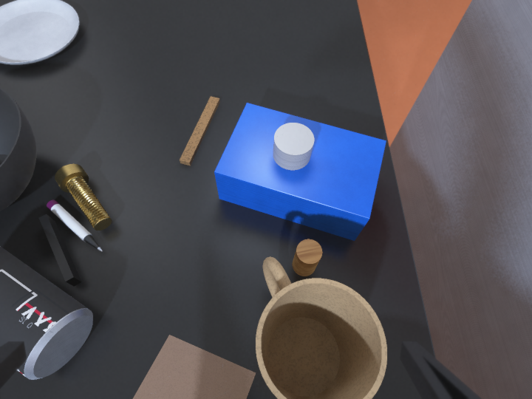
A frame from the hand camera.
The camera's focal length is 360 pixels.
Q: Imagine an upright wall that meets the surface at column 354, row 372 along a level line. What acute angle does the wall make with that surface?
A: Around 5 deg
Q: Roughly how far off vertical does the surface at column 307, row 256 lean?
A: Around 90 deg
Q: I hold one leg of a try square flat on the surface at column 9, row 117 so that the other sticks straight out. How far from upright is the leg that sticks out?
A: Around 67 deg
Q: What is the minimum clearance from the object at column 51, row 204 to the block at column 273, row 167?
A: Around 5.3 in
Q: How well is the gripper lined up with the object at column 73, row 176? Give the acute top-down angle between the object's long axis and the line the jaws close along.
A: Around 51 deg
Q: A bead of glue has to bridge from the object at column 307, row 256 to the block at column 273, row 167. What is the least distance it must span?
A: Around 1.3 in
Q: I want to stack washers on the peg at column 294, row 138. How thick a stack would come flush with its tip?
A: Around 1.1 in
